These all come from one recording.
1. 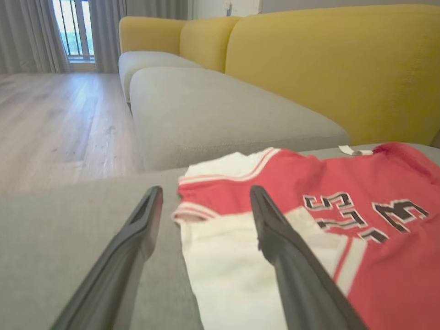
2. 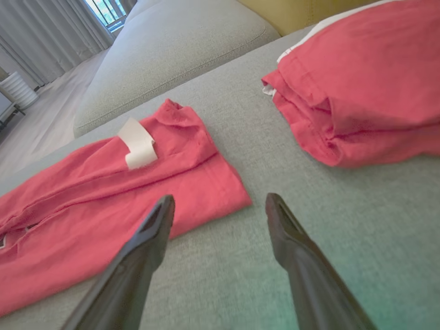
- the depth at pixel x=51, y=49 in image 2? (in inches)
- 120.8 inches or so.
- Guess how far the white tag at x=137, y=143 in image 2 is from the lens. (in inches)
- Maybe 7.8 inches.
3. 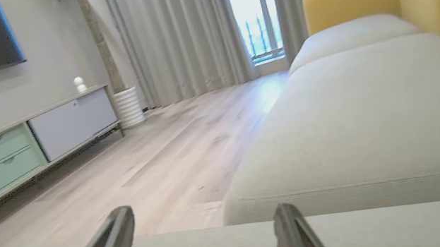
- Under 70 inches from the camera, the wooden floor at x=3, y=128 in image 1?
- Yep.
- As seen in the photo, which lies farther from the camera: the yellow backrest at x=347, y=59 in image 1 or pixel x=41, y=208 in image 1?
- The more distant is the yellow backrest at x=347, y=59 in image 1.
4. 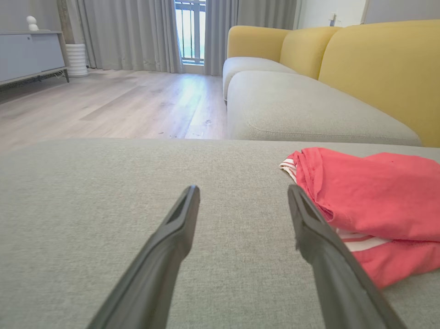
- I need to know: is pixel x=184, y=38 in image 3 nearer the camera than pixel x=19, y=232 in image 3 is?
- Nope.
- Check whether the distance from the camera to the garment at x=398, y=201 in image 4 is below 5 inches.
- Nope.
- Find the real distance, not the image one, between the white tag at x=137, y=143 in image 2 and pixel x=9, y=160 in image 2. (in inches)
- About 83.3 inches apart.
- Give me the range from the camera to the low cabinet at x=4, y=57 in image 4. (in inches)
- Somewhere near 69.4 inches.
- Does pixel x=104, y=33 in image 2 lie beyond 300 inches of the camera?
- Nope.
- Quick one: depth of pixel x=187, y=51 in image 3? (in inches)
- Close to 154.2 inches.
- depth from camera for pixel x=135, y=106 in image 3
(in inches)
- 136.1 inches from the camera.
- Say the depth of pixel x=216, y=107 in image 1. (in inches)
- About 24.8 inches.
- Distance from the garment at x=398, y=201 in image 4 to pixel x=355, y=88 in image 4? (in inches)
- The distance is about 40.8 inches.
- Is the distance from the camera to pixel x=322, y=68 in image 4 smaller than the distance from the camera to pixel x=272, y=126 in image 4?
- Nope.
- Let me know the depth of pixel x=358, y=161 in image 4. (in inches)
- Its depth is about 9.4 inches.
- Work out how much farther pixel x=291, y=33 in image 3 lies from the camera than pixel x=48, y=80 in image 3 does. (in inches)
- About 23.6 inches.
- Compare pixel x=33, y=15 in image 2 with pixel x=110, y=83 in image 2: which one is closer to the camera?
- The nearer one is pixel x=110, y=83 in image 2.
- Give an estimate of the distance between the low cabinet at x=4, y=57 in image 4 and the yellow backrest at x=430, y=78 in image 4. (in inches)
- Approximately 101.7 inches.
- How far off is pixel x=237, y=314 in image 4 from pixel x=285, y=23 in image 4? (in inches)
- My estimate is 148.0 inches.
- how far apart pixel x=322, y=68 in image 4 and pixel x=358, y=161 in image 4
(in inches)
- Approximately 57.0 inches.
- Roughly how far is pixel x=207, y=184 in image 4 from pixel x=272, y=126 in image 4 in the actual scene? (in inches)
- Around 15.0 inches.
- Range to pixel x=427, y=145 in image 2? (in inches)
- Roughly 5.1 inches from the viewpoint.
